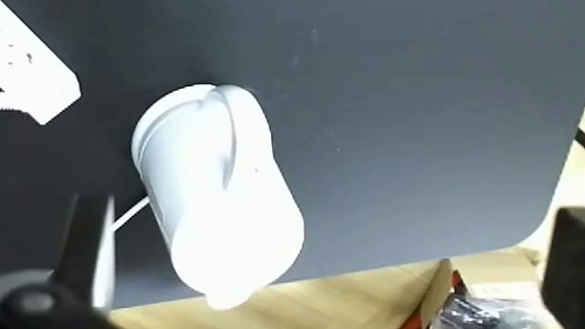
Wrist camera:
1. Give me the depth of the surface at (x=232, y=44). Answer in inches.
around 32.0 in
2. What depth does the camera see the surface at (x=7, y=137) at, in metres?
around 0.785 m
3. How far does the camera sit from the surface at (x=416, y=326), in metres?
around 2.362 m
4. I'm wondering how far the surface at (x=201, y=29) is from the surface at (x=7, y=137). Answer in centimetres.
around 22.4 cm
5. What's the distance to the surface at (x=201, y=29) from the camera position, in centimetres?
around 79.0 cm
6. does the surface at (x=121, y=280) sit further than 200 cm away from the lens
nope
